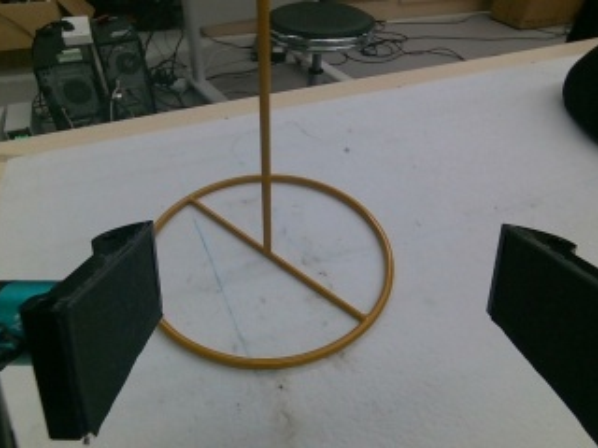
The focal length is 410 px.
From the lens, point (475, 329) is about 0.23 meters away.
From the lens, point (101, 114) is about 1.38 meters away.
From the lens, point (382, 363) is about 0.21 meters away.
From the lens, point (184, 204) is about 0.30 meters away.
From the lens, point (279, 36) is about 1.09 meters away.
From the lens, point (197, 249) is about 0.27 meters away.
